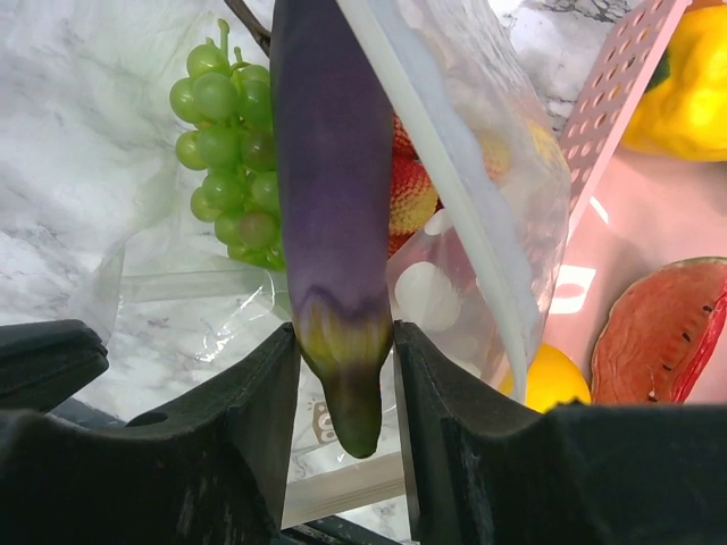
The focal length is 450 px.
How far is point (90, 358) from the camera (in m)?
0.100
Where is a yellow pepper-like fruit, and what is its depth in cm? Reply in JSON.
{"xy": [677, 122], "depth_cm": 21.5}
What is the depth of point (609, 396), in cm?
27.8
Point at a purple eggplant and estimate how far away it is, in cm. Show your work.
Pixel: (332, 108)
Opposite edges: (283, 231), (387, 224)
Apparent size = √((387 − 283)² + (231 − 224)²) = 104 px
Actual size ≈ 3.4 cm
Depth = focal length × actual size ÷ apparent size = 450 × 3.4 ÷ 104 = 14.7 cm
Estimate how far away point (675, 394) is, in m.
0.246
